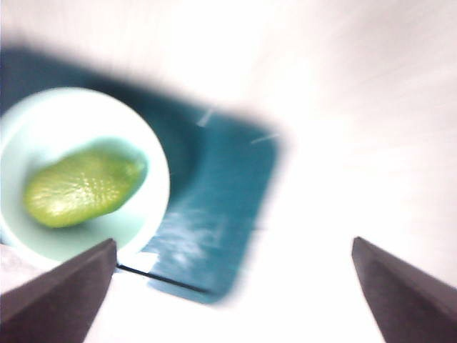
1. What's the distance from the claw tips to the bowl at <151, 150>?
Approx. 5.7in.
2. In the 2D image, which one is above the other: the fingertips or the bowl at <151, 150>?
The bowl at <151, 150>.
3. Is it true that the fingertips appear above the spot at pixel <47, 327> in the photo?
Yes.
